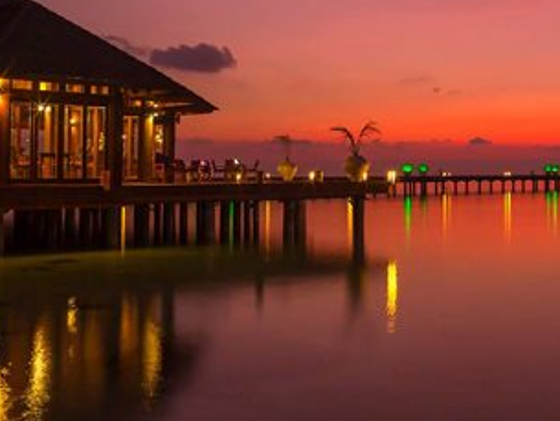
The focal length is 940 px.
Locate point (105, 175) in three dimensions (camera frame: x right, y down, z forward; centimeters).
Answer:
(-489, -100, 2730)

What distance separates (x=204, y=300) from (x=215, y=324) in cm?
293

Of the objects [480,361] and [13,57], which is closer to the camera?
[480,361]

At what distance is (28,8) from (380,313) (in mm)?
16006

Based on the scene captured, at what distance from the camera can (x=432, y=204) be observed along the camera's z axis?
7903cm

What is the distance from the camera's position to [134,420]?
10.9 meters

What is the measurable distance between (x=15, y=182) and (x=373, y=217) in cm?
3476

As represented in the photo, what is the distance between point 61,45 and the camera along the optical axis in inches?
1116

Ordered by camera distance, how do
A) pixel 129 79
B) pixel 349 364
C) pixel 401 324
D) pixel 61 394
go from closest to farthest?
pixel 61 394
pixel 349 364
pixel 401 324
pixel 129 79

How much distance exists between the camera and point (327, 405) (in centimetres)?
1194

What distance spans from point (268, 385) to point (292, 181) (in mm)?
21688

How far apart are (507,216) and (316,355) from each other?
156 ft

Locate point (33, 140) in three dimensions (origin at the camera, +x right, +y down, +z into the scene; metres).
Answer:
(-6.97, -2.01, 27.72)

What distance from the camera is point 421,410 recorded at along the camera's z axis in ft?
38.1

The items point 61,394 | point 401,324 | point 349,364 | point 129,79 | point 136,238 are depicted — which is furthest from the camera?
point 136,238

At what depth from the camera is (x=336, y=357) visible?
15000 mm

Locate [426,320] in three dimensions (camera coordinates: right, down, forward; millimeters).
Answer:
(2956, 2214, 18860)

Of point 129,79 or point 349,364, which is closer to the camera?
point 349,364

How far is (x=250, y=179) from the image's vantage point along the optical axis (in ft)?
108

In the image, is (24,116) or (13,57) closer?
(13,57)

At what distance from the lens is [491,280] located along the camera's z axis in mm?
26296

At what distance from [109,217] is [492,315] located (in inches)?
572

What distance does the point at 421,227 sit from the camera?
49.6m
